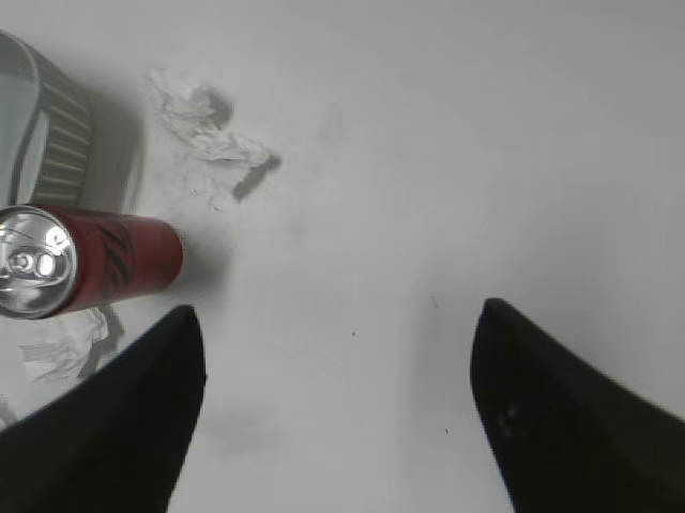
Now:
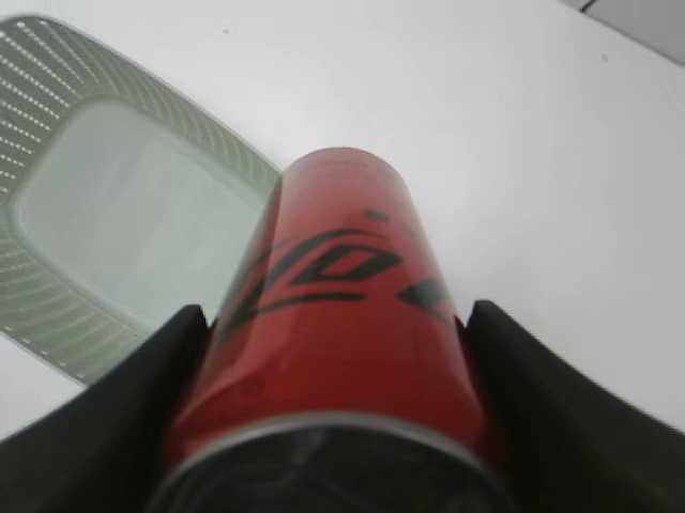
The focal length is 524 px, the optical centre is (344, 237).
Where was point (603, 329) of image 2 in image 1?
[406, 88]
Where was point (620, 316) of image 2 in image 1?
[418, 70]
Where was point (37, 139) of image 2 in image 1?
out of view
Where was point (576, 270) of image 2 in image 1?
[363, 43]
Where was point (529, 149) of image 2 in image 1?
out of view
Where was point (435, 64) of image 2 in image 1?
out of view
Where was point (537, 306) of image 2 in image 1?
[338, 89]
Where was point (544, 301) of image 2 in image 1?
[343, 83]
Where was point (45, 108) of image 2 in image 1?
out of view
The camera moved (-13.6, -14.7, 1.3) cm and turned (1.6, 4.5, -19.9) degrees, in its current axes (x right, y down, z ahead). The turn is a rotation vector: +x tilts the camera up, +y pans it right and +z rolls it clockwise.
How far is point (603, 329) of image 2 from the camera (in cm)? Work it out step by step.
Same point in image 1: (406, 88)
Lens distortion: small
Corrected for the turn = (406, 88) rotated by (-1.6, -4.5, 19.9) degrees = (409, 127)
Shift in y = 127 − 329 = -202 px
Pixels from centre = 127 − 237 = -110 px
Depth = (focal length × move down − pixels from centre × move ahead) / shift = (524 × (-14.7) − (-110) × 1.3) / (-202) = (-7702.8 − (-143)) / (-202) = -7559.8 / (-202) = 37.4 cm
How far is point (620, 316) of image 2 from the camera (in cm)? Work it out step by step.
Same point in image 1: (418, 70)
Lens distortion: small
Corrected for the turn = (418, 70) rotated by (-1.6, -4.5, 19.9) degrees = (426, 115)
Shift in y = 115 − 316 = -201 px
Pixels from centre = 115 − 237 = -122 px
Depth = (focal length × move down − pixels from centre × move ahead) / shift = (524 × (-14.7) − (-122) × 1.3) / (-201) = (-7702.8 − (-158.6)) / (-201) = -7544.2 / (-201) = 37.5 cm
